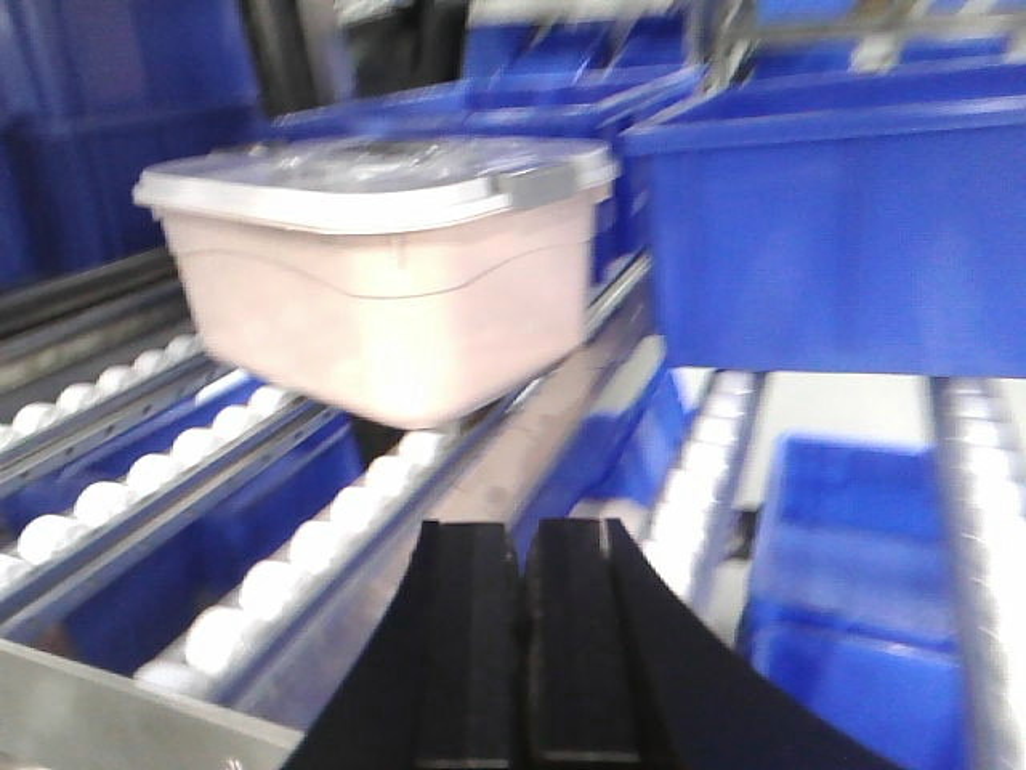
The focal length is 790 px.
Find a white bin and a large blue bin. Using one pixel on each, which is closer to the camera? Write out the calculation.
White bin: pixel (385, 257), depth ≈ 42.8 cm
Large blue bin: pixel (834, 209), depth ≈ 48.3 cm
Comparison: 42.8 < 48.3
Closer to the camera: white bin
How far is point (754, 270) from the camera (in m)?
0.516
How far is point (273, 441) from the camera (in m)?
0.548
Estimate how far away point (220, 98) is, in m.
1.073
